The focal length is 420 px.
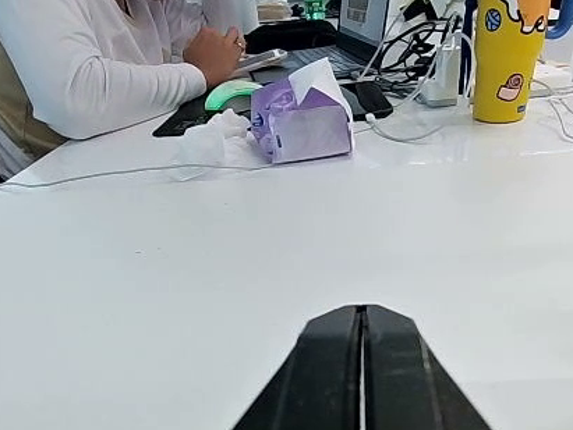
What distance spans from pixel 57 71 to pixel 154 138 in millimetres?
148

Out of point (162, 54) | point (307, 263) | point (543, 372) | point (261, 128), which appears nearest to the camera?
point (543, 372)

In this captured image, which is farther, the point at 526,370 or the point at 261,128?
the point at 261,128

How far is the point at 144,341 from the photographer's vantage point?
26.3 cm

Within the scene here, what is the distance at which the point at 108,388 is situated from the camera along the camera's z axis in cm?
23.3

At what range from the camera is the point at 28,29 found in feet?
2.271

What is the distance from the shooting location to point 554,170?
0.396 m

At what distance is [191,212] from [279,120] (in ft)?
0.500

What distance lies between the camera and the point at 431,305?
247 millimetres

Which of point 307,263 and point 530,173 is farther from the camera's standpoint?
point 530,173

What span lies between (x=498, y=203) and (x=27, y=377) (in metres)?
0.358

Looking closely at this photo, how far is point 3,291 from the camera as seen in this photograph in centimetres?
34.2

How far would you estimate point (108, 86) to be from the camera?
68.7 centimetres

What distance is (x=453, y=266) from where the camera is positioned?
280 mm

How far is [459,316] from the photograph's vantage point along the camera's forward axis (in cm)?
23.4

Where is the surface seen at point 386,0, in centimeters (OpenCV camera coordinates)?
(19.3, -39.7, 85.3)

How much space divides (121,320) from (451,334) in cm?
20.8

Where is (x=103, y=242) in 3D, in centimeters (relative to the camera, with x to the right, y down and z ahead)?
(-15.3, 2.6, 39.1)

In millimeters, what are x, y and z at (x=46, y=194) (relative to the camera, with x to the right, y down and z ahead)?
(-252, -17, 511)

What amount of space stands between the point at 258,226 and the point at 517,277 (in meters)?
0.216

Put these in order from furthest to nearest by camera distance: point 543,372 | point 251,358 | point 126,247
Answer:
1. point 126,247
2. point 251,358
3. point 543,372

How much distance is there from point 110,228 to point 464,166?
0.348 meters

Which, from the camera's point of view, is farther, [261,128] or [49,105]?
[49,105]
